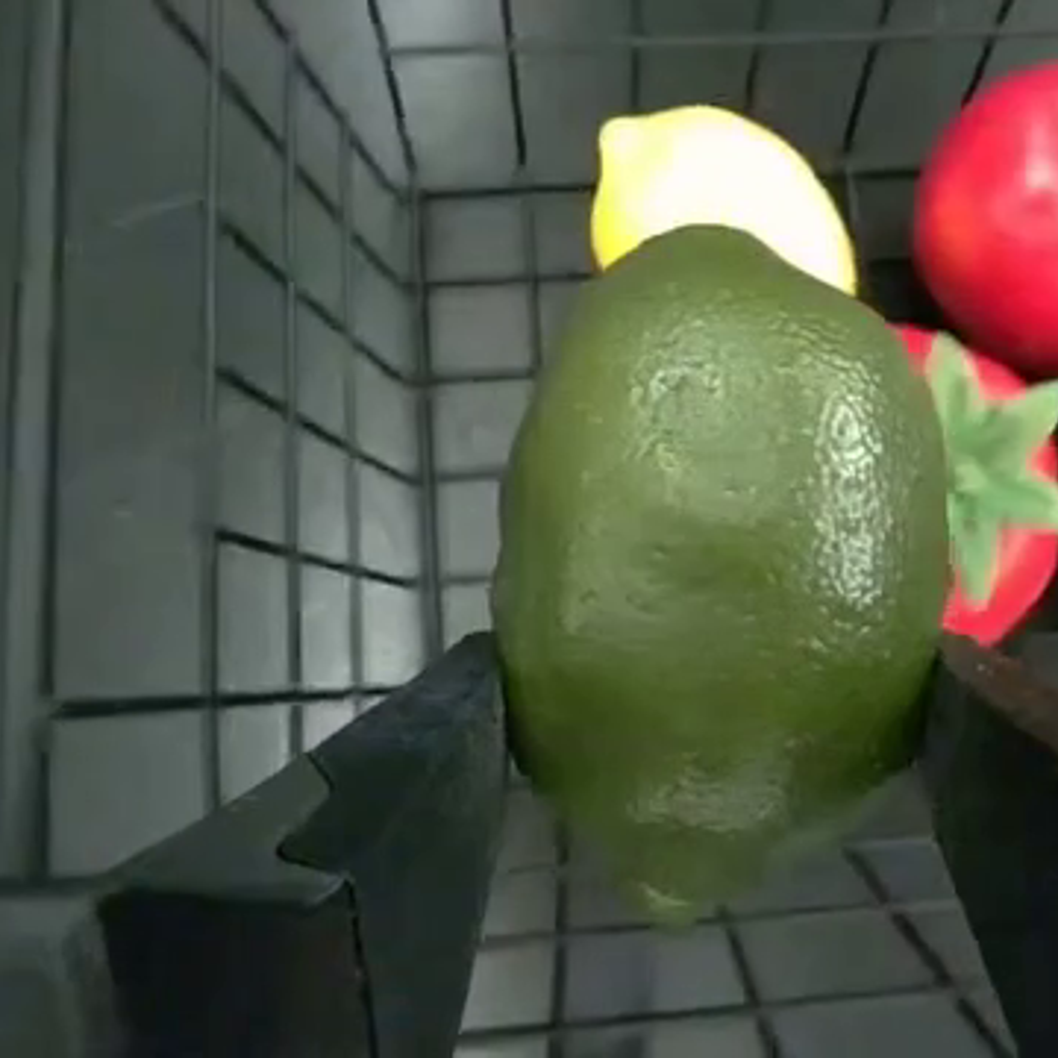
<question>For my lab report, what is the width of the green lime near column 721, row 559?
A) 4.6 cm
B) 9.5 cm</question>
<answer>A)</answer>
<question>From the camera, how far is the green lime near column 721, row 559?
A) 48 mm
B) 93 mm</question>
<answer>B)</answer>
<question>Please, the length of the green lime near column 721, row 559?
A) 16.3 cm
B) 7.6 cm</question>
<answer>B)</answer>
